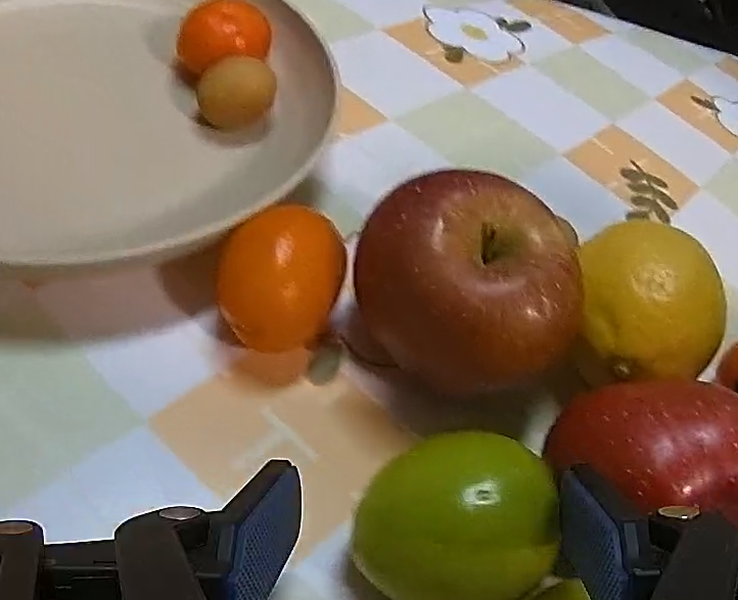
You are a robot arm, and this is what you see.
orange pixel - (278, 276)
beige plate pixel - (76, 219)
